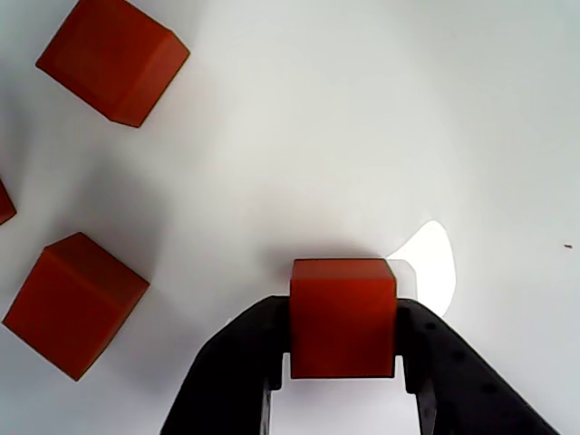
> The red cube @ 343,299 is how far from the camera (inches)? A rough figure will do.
4 inches.
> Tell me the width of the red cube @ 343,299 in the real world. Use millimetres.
21 millimetres.
